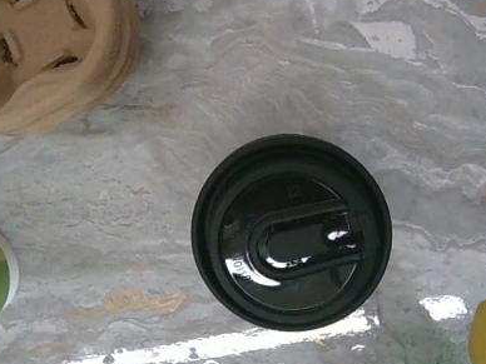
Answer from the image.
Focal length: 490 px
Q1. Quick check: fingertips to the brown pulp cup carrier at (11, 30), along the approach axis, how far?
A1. approx. 20.6 cm

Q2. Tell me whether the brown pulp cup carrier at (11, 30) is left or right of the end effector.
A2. left

